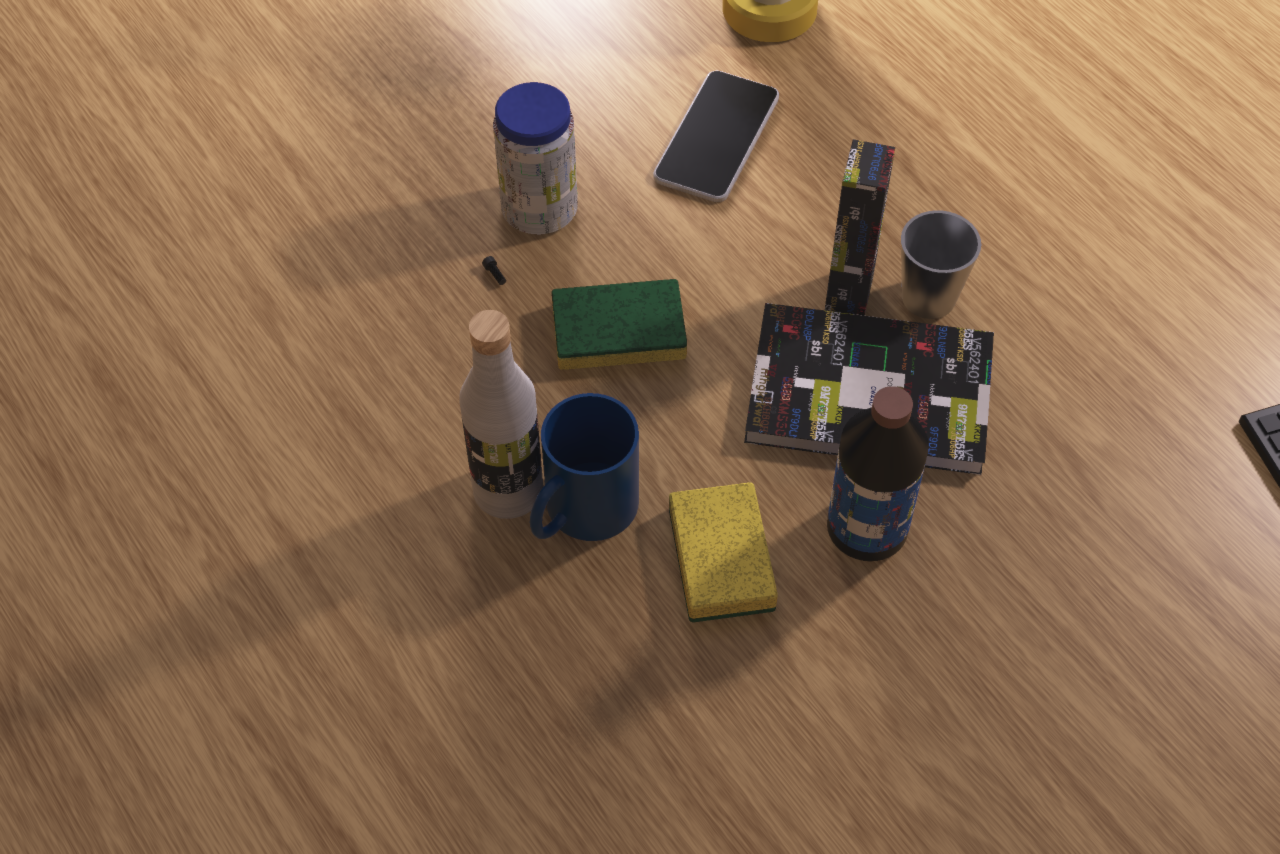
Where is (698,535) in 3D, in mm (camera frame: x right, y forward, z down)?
(48, 1487, 89)

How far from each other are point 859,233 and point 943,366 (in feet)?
0.472

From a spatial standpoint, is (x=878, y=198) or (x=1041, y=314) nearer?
(x=878, y=198)

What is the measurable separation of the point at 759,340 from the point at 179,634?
21.81 inches

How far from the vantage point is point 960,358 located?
1594mm

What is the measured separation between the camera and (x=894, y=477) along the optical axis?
1396 mm

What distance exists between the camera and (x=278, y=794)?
1391 millimetres

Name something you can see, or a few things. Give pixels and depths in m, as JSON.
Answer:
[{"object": "book", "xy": [859, 360], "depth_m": 1.592}]

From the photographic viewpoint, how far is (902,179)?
1.733 m

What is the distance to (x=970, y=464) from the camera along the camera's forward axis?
1542mm

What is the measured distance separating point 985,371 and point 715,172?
332 millimetres

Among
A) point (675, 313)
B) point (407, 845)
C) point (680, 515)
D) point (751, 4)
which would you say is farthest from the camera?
point (751, 4)

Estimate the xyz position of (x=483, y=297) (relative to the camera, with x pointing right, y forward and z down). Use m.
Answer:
(-0.143, 1.655, -0.118)

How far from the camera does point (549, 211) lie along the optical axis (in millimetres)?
1664

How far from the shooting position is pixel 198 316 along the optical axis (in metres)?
1.644

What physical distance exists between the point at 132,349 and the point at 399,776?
19.17 inches

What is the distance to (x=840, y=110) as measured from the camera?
1782mm
